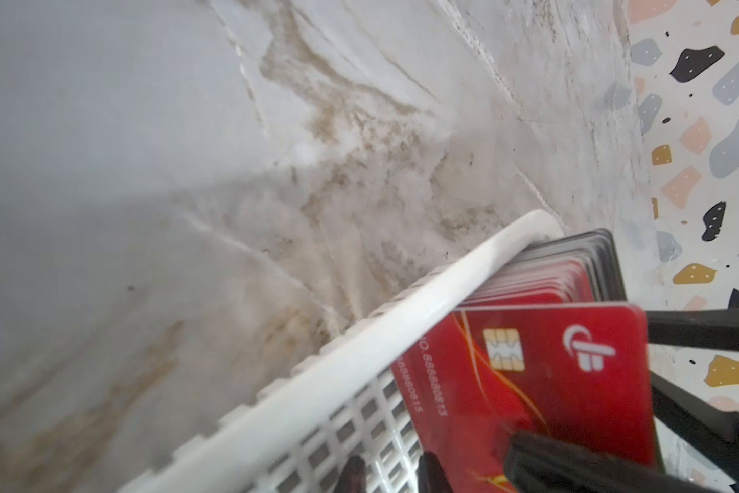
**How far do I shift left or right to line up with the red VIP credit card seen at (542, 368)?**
About 3.4 centimeters right, I think.

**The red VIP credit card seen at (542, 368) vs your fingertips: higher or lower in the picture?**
The red VIP credit card seen at (542, 368) is higher in the picture.

